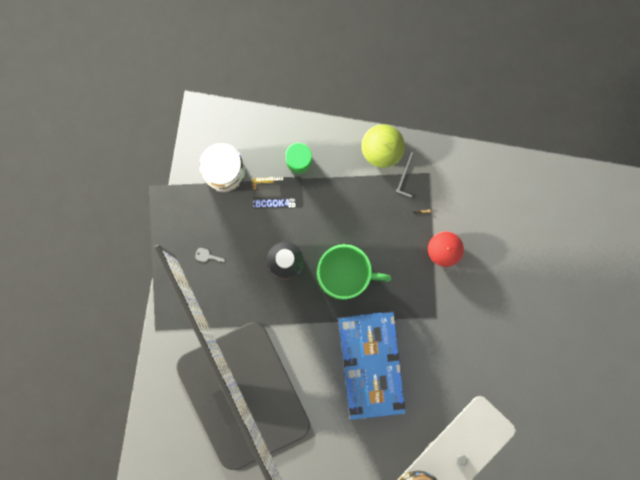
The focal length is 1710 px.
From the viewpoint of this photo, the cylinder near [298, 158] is 2.9 m away.
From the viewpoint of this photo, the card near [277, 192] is 3.0 m away.
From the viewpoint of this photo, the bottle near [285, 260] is 2.8 m away.
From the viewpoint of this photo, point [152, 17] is 3.8 m away.
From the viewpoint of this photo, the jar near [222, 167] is 2.9 m away.
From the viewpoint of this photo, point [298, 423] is 3.0 m away.
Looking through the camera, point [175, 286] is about 2.5 m away.
